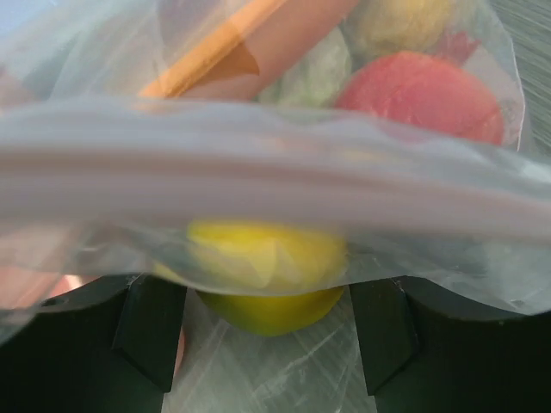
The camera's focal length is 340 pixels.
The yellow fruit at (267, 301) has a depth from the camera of 4.7 inches.
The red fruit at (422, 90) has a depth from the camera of 6.6 inches.
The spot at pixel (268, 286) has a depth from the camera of 4.7 inches.
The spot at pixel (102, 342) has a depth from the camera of 2.8 inches.
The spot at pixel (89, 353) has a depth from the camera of 2.6 inches.
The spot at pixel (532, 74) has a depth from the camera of 7.4 inches.
